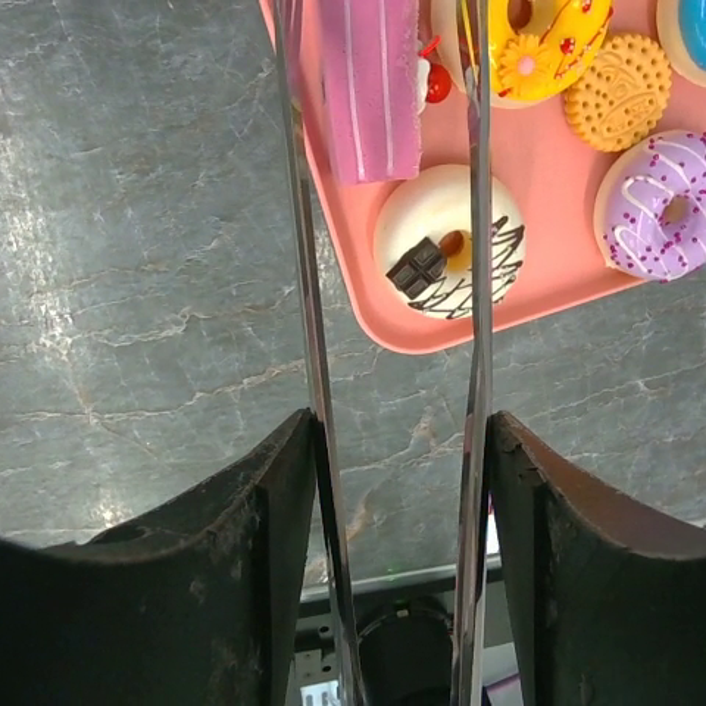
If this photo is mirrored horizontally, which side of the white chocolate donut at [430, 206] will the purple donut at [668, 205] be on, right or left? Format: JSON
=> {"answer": "left"}
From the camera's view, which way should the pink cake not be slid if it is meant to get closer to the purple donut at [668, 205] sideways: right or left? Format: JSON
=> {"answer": "left"}
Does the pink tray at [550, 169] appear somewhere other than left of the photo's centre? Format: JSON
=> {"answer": "yes"}
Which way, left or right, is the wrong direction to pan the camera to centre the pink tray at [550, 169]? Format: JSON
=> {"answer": "left"}
